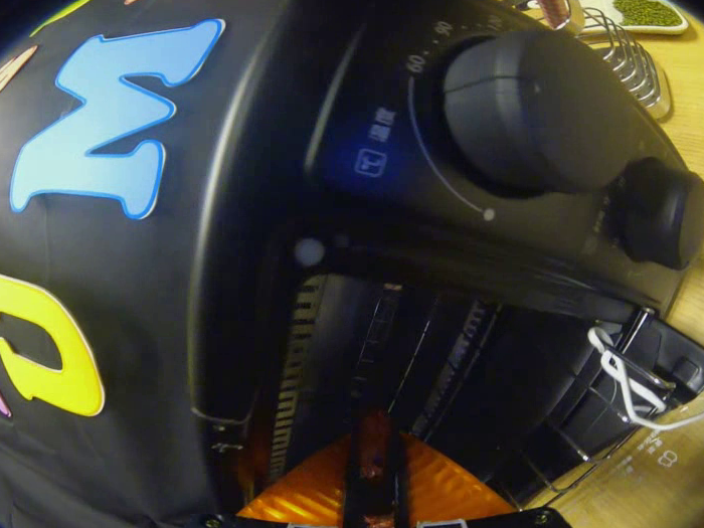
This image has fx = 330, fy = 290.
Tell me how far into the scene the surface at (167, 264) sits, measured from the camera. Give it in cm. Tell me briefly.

The surface at (167, 264) sits 36.1 centimeters from the camera.

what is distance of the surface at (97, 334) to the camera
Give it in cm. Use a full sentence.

In camera coordinates, the surface at (97, 334) has a depth of 35.9 centimeters.

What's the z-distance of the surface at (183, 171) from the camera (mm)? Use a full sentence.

The distance between the lens and the surface at (183, 171) is 339 millimeters.

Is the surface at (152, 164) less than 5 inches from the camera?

no

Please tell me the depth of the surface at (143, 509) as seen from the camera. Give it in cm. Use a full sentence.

From where the picture was taken, the surface at (143, 509) is about 34.0 centimeters away.

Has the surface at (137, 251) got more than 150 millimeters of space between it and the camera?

yes

